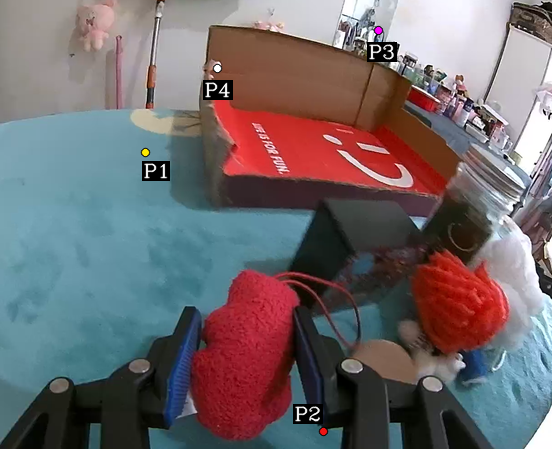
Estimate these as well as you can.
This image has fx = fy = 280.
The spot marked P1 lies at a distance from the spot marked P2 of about 30 cm.
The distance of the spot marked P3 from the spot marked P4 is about 129 cm.
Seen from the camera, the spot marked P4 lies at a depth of 37 cm.
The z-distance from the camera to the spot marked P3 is 115 cm.
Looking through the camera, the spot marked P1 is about 28 cm away.
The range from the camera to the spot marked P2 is 12 cm.
